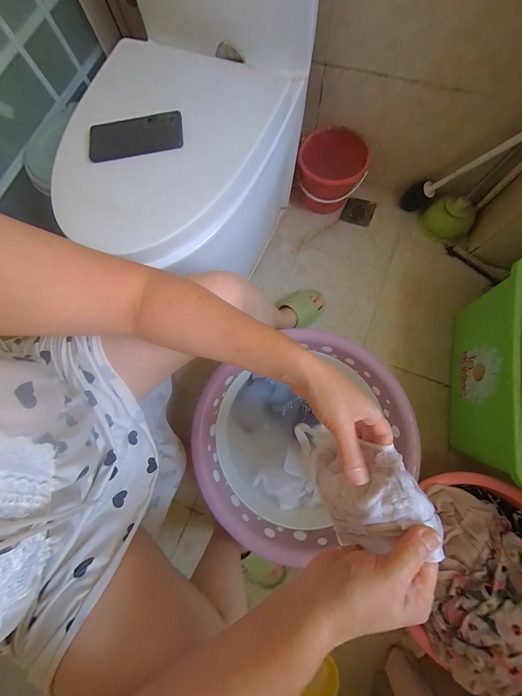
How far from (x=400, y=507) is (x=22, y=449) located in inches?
13.17

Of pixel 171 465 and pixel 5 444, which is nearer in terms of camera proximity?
pixel 5 444

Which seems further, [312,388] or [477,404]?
[477,404]

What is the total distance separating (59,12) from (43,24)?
0.08 meters

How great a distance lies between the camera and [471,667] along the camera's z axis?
0.41 metres

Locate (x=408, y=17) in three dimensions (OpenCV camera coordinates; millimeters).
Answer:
(324, -724, 538)

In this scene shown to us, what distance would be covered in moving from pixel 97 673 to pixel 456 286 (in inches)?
44.06

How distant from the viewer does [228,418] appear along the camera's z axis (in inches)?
27.45

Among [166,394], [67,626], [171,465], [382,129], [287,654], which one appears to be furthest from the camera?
[382,129]

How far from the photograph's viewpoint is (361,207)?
2.912 ft

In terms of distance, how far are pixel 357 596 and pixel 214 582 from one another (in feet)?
0.97

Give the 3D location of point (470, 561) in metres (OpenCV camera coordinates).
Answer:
(0.404, 0.412, 0.474)

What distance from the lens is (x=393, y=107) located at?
0.68 meters

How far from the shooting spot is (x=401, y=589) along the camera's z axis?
0.613 ft

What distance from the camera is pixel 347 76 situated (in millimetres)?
645

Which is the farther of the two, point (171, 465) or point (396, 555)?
point (171, 465)

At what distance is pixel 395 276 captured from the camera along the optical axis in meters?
0.83

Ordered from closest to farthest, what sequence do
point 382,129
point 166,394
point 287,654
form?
point 287,654
point 166,394
point 382,129

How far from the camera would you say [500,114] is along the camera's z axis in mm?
625

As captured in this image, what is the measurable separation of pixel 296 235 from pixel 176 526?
986 mm

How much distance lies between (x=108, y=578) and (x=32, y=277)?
0.36 meters

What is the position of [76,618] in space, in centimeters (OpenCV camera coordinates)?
(-20.7, 30.4, 27.6)

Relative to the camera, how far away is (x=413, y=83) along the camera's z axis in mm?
621
